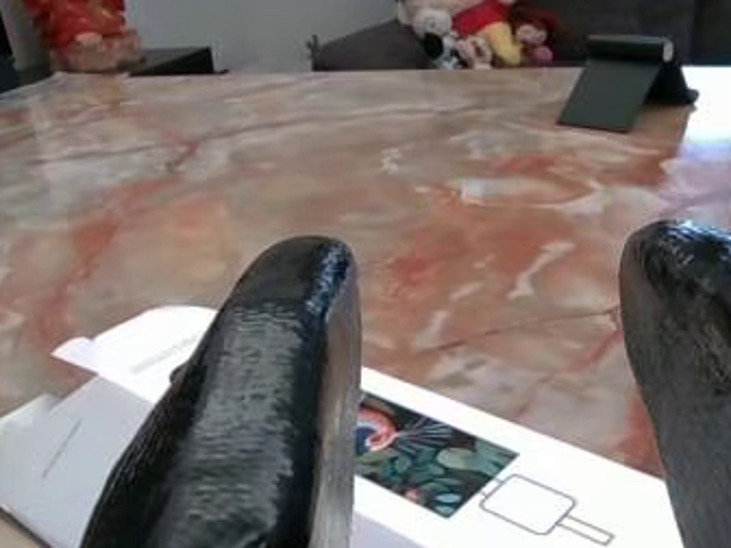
Check: the spot at (595, 499) nearer than 18 inches to camera? Reply YES or NO.
Answer: YES
Tell me the distance from the viewpoint to the spot at (162, 122). Measure in inches.
Answer: 34.2
Tell me how far into the scene the spot at (501, 240) sits, measured from the camera. Measure in inches.
Answer: 20.0
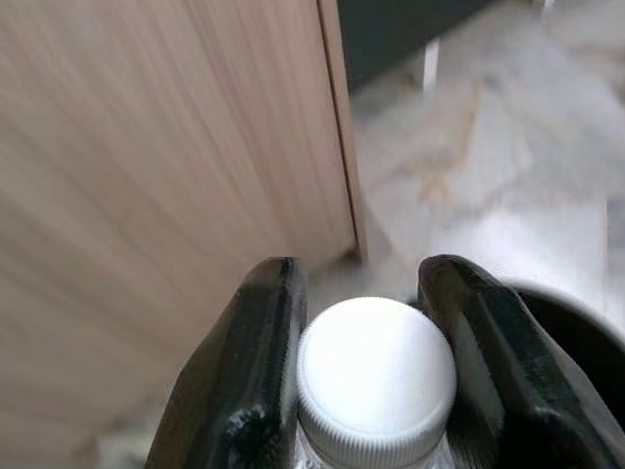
Check: the spot at (348, 258) nearer than 20 inches to camera? Reply YES or NO.
Answer: NO
Tell me the distance from the viewpoint to the spot at (508, 304). Measure in inches.
Answer: 2.7
Tell me how far into the scene the spot at (387, 393) sits, measured from the camera. Measure in inches.
Answer: 2.8
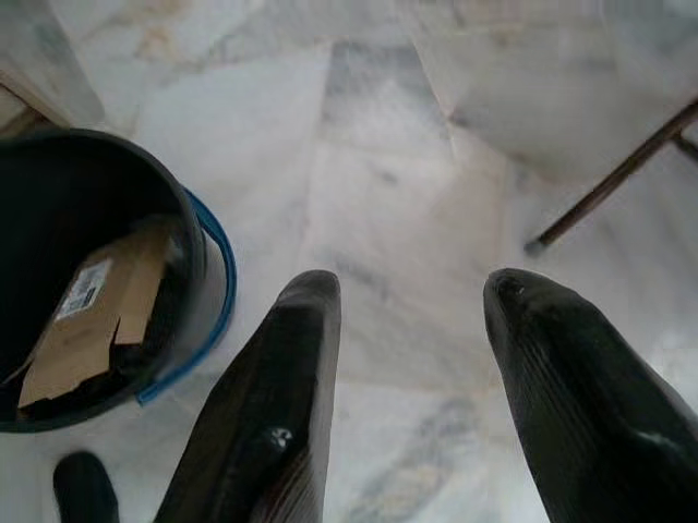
Check: the spot at (307, 19) nearer than 56 inches to camera? Reply YES or NO.
Answer: YES
Tell me the distance from the viewpoint to the spot at (40, 75). Measure in inches.
Answer: 31.2
Tell me how far into the scene the spot at (144, 45) sits, measured from the camera. Measure in inches.
Answer: 31.5
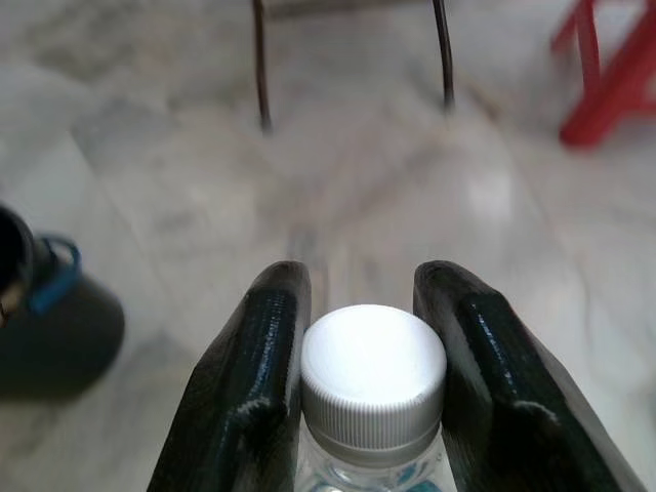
Check: the spot at (402, 84) nearer than 23 inches to camera? Reply YES or NO.
Answer: NO
Tell me the distance from the viewpoint to the spot at (604, 55). Measure in inches.
Answer: 34.1
Tell me how far into the scene the spot at (316, 236) sits, measured from the camera. Measure in inches.
Answer: 33.3
